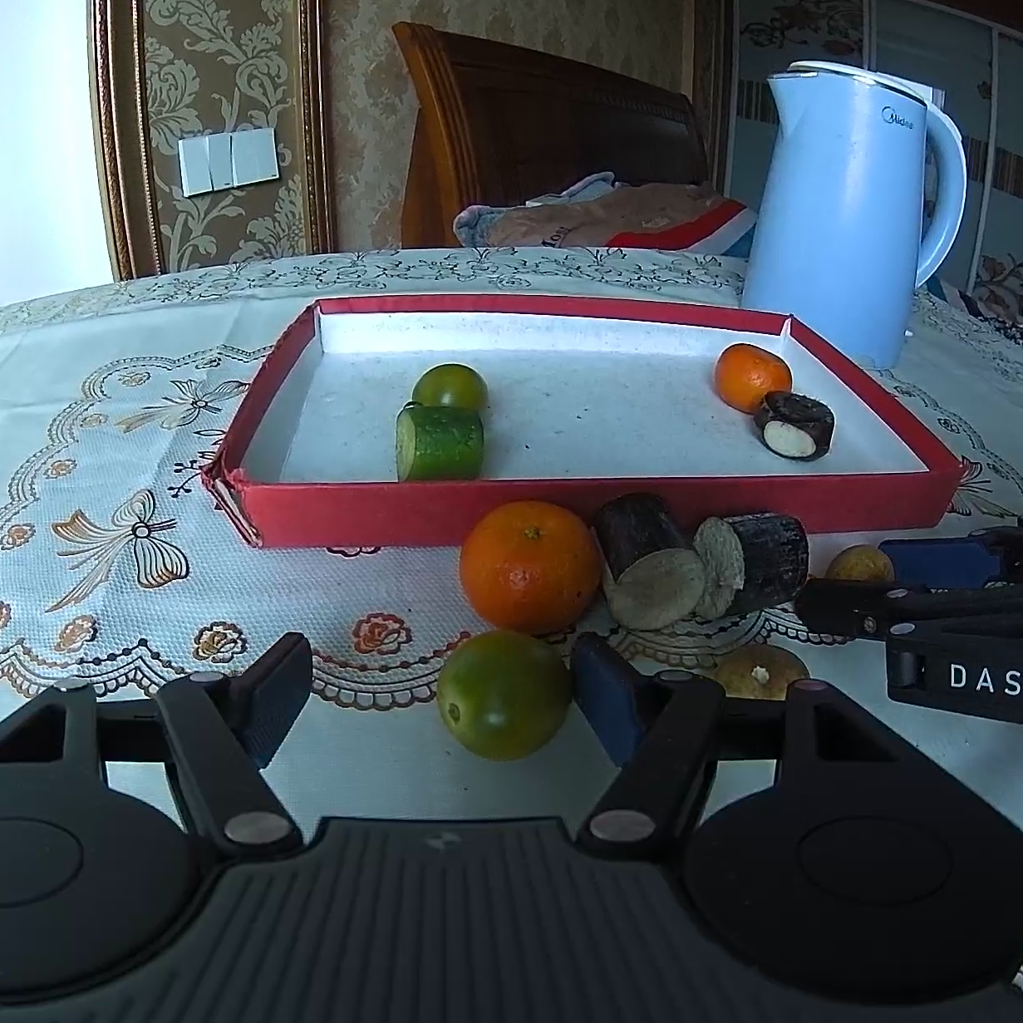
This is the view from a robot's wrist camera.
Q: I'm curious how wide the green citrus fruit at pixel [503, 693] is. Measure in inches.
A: 1.3 inches
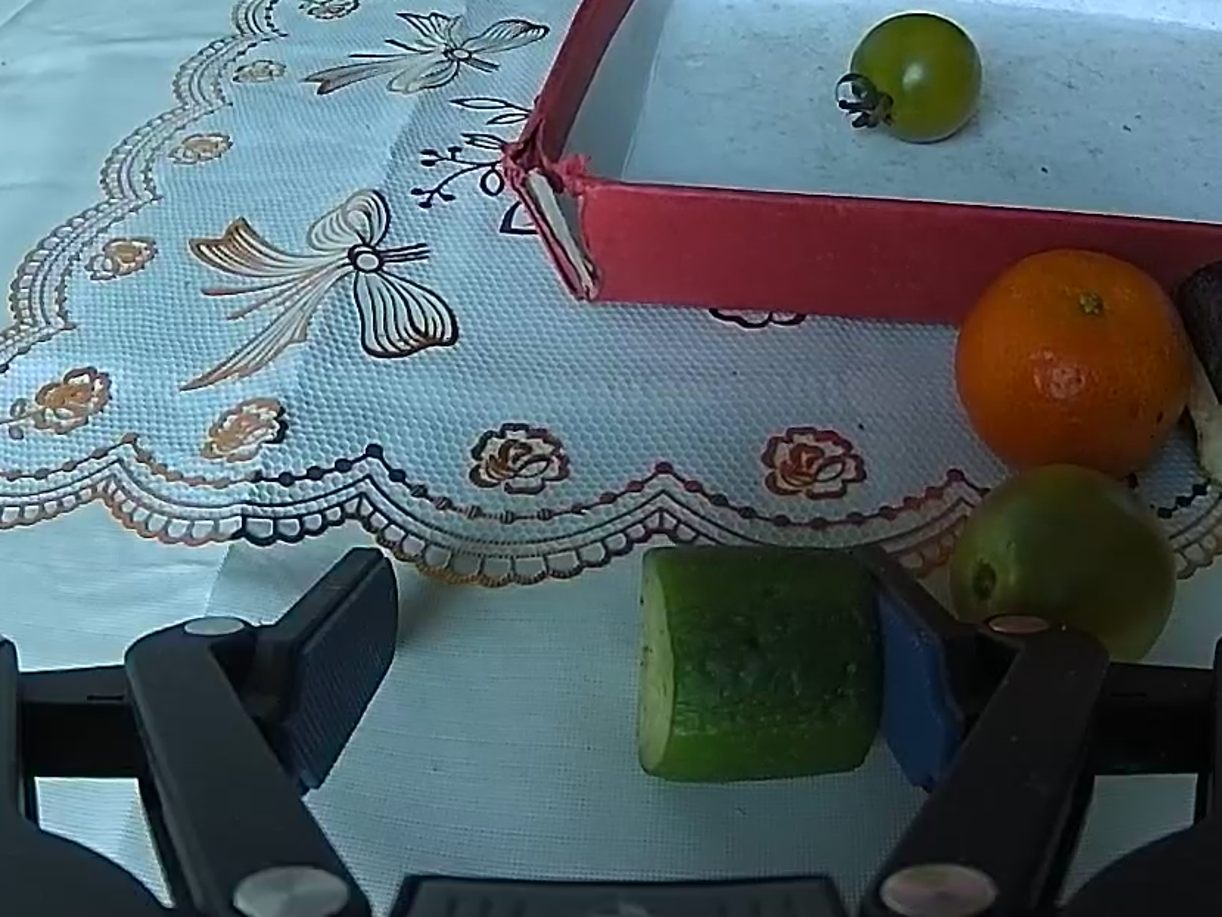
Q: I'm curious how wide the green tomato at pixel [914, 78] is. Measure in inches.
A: 1.4 inches
